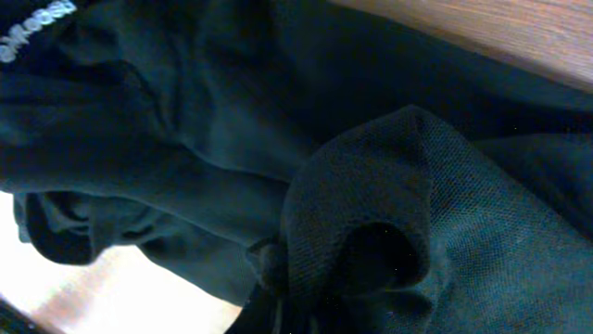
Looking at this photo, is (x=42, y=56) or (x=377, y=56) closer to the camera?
(x=377, y=56)

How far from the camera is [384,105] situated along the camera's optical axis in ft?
0.47

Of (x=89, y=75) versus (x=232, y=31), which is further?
(x=89, y=75)

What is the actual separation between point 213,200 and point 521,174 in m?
0.14

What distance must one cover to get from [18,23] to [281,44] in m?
0.15

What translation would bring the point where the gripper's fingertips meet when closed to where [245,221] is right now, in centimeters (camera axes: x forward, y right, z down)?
(7.2, -2.7, -0.4)

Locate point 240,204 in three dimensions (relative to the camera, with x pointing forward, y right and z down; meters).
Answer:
(0.165, -0.029, 0.021)

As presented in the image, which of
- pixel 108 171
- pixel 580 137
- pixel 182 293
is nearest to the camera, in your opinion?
pixel 580 137

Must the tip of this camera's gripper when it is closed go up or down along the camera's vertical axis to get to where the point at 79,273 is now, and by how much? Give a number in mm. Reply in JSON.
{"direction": "down", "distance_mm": 81}

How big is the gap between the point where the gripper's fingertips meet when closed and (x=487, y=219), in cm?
7.3

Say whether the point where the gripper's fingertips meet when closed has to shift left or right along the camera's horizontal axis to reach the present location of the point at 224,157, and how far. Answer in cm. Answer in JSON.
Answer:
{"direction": "left", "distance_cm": 3.7}

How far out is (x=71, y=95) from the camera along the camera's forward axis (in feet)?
0.54

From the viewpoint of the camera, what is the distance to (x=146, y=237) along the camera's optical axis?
0.717 ft

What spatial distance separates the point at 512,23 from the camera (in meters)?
0.12

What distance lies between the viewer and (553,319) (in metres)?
0.13

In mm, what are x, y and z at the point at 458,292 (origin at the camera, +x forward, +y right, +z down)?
(125, 69, 53)

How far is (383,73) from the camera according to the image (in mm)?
139

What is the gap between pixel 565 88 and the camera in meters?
0.12

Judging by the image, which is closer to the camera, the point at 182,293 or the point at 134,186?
the point at 134,186

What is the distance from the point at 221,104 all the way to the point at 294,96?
0.04m

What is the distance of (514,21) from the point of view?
0.400 ft

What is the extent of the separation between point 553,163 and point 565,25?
5.4cm

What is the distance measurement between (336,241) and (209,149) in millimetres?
103

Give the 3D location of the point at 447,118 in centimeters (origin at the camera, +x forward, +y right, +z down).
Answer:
(13.5, 7.0, -2.1)

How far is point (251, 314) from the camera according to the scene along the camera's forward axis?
60 millimetres

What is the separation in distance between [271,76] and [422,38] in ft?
0.23

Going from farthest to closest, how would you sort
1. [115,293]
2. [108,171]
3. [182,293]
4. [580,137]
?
1. [115,293]
2. [182,293]
3. [108,171]
4. [580,137]
